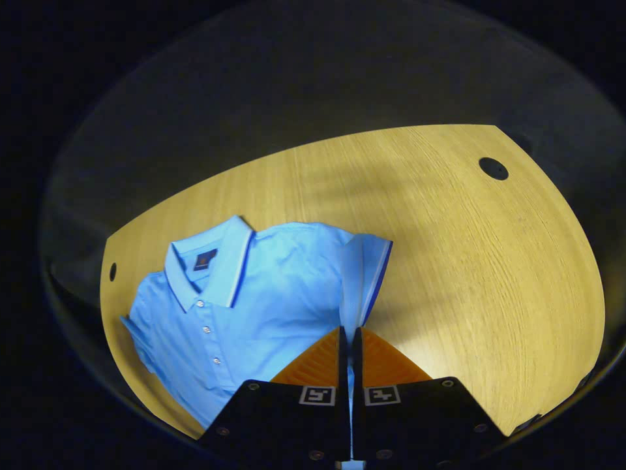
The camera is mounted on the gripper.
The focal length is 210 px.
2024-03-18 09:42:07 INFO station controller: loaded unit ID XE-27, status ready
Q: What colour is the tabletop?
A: Light yellowish brown
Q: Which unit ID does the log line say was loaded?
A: XE-27
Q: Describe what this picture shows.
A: A wide-angle view from a gripper shows its jaws at the sleeve side of a blue polo shirt lying on a wooden table.
Q: closer one? the surface at 271,171 / the surface at 520,212
A: surface at 520,212
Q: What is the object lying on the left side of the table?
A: It is a short-sleeved polo shirt.
Q: What's the length of the vector from the shirt near 253,300 to the surface at 470,358 (centimeters)? Digits only.
A: 23.3
Q: How far does the surface at 272,123 lie from the point of view of this shot (centimeters)? Digits only.
A: 27.4
